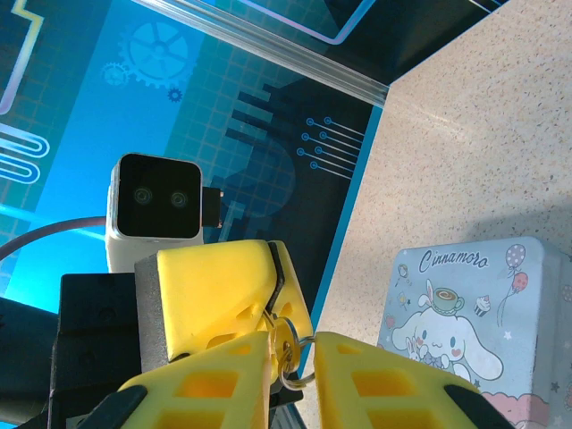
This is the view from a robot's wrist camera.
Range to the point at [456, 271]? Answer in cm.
29.6 centimetres
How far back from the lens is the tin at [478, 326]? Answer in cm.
25.6 centimetres
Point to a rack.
I don't see a rack.
